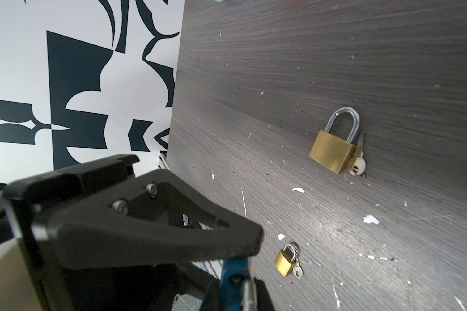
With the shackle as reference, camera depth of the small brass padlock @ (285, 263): farther.
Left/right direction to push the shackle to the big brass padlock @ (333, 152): right.
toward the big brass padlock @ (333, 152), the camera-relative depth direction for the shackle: farther
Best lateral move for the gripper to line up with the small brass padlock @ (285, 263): right.
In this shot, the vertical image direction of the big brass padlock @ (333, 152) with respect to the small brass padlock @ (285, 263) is up.
